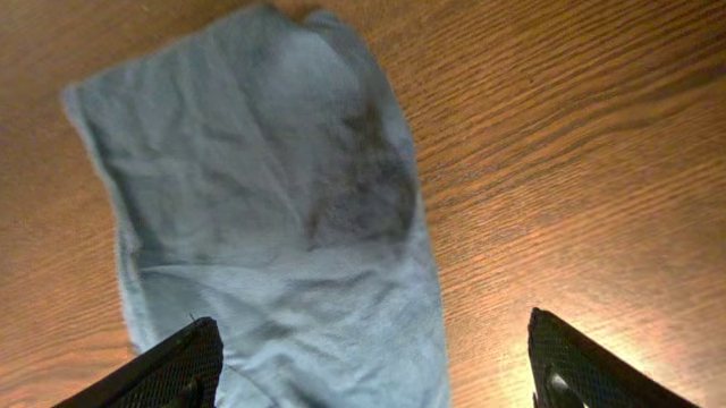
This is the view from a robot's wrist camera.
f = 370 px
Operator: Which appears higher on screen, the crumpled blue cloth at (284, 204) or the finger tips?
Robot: the crumpled blue cloth at (284, 204)
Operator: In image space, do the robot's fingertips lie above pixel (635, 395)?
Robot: yes
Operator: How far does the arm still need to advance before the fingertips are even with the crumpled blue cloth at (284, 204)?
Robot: 0.100 m
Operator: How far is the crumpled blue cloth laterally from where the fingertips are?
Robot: left by 0.039 m
